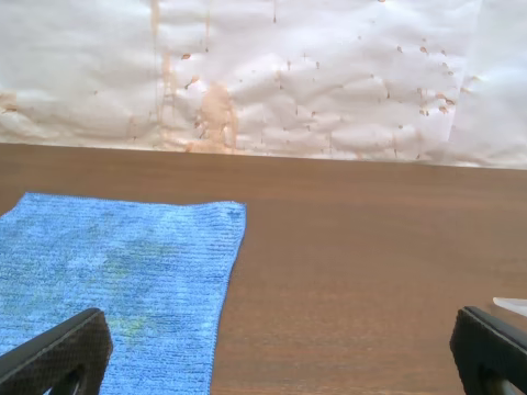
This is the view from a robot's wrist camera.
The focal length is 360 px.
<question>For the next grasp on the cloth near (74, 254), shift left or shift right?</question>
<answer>Left</answer>
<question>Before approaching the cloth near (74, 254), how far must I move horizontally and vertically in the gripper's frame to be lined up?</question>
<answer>Left 22.3cm, then down 14.4cm</answer>
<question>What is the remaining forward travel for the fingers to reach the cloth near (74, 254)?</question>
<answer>22.2cm</answer>
